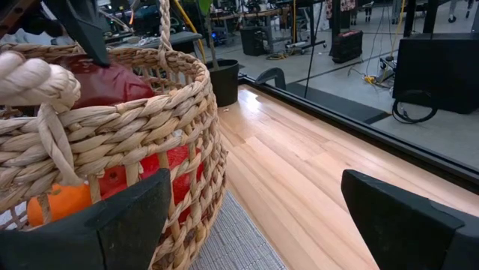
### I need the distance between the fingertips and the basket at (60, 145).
about 91 millimeters

